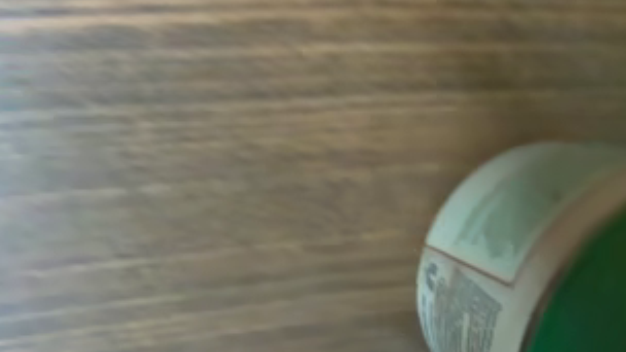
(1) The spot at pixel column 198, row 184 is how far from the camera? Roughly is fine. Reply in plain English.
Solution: Estimated at 147 mm.
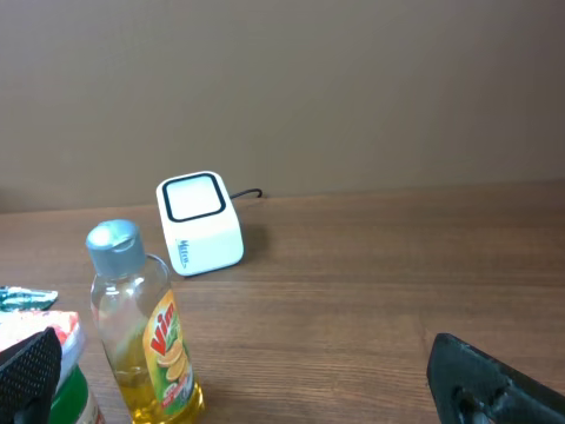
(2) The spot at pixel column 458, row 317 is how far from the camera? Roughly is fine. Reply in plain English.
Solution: Estimated at 363 mm.
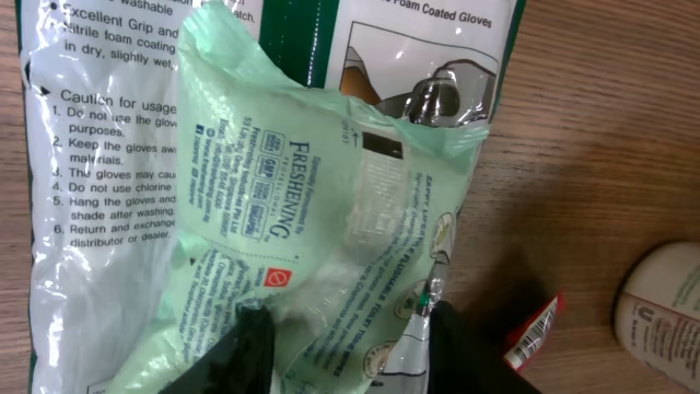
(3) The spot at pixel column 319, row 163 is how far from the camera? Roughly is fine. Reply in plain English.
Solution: Estimated at 75 mm.
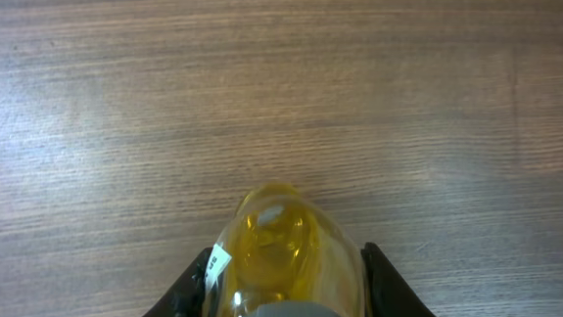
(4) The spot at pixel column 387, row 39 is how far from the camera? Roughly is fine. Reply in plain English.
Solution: Estimated at 237 mm.
